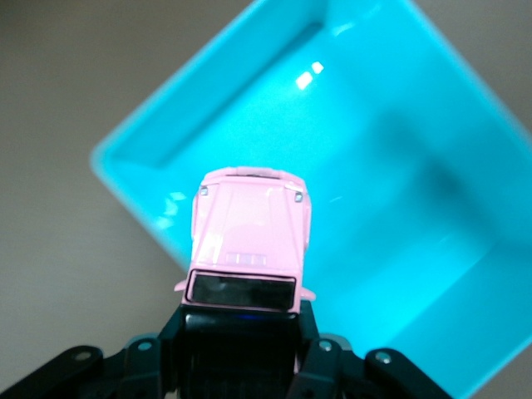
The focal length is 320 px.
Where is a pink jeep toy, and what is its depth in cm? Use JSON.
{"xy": [252, 211], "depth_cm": 13.9}
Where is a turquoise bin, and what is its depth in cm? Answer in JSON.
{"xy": [346, 95], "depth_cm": 33.0}
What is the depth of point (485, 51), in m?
0.331
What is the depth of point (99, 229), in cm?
33.1
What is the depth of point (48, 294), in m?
0.333
